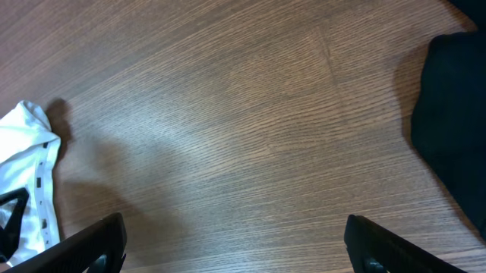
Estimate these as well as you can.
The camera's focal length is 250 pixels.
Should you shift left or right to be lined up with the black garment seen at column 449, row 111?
right
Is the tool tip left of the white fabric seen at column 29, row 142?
no
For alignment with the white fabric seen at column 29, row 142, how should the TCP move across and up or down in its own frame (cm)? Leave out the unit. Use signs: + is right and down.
(-28.0, 7.1)
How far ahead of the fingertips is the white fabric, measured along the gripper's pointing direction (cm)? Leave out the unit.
21.5
